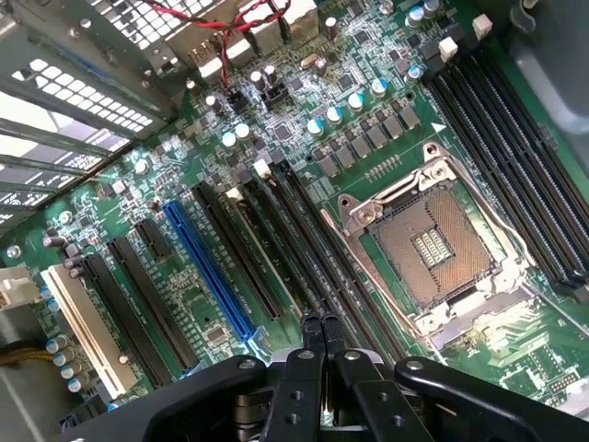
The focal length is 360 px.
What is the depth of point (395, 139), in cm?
20.4
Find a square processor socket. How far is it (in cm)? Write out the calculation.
Location: (428, 238)
Edge pixels: (406, 204), (460, 292)
Span in pixels = √((460 - 406)² + (292 - 204)²) = 103 px
Real span ≈ 5.7 cm
Depth = focal length × real span / span in pixels = 360 × 5.7 / 103 = 19.9 cm
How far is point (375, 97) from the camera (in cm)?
20.4
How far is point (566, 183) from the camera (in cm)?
19.2
